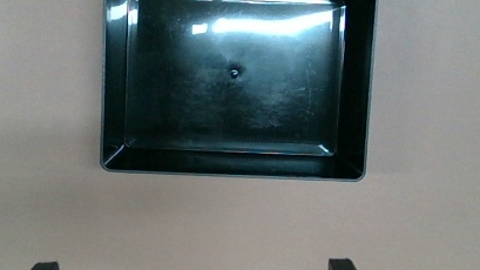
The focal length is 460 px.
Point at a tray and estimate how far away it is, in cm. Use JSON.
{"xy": [238, 73], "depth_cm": 64.3}
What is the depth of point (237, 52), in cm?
64.0
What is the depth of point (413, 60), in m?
0.645
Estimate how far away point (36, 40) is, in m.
0.635
